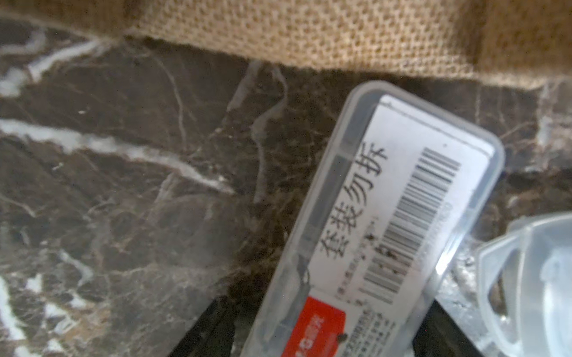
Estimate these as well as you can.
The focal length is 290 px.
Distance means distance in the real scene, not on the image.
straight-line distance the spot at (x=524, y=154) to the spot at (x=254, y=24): 8.4 cm
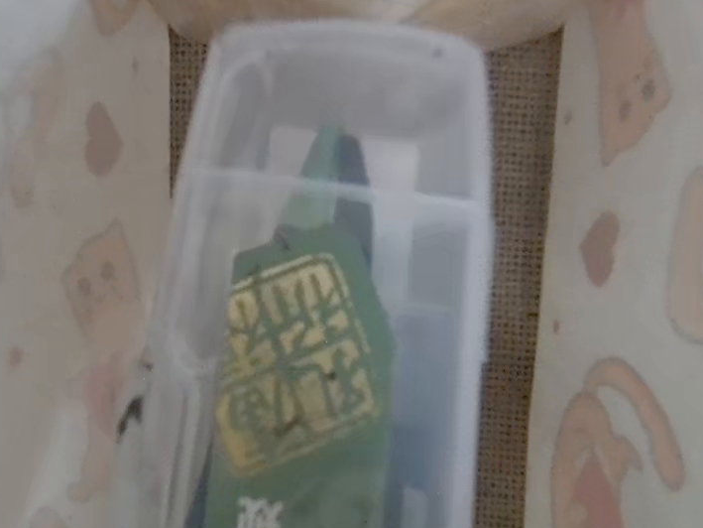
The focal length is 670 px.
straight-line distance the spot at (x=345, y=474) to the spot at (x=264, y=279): 2.4 cm
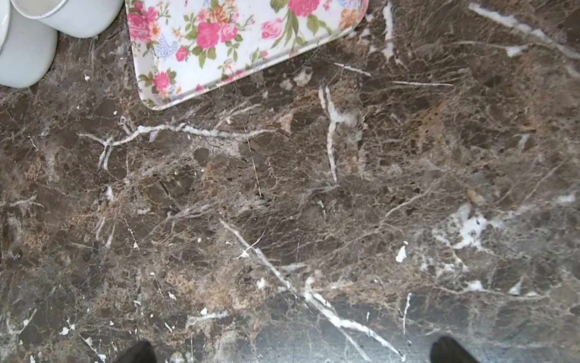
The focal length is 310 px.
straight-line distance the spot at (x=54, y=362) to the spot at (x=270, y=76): 36.0 cm
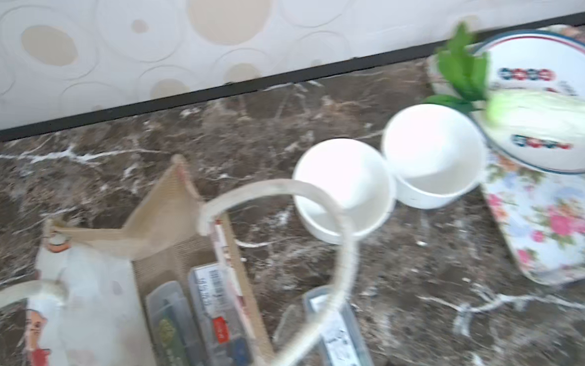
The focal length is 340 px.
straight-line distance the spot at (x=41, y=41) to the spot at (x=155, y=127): 15.6 cm
